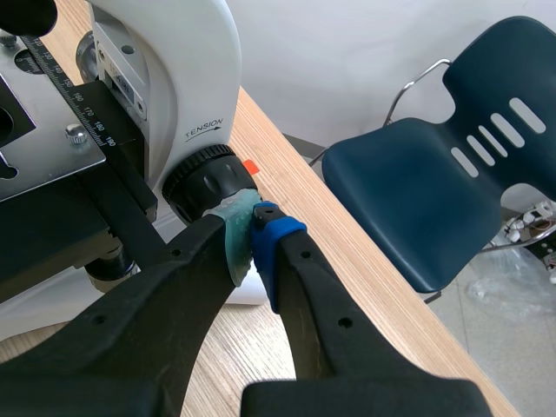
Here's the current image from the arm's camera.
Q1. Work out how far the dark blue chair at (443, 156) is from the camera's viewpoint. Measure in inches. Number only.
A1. 40.6

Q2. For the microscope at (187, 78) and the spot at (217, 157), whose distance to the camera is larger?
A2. spot at (217, 157)

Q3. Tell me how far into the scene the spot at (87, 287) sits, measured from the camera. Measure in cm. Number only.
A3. 23.0

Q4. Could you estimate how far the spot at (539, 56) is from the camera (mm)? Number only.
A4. 784

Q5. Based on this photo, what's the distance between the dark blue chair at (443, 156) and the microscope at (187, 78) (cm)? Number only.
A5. 103.1

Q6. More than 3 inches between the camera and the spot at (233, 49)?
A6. Yes.

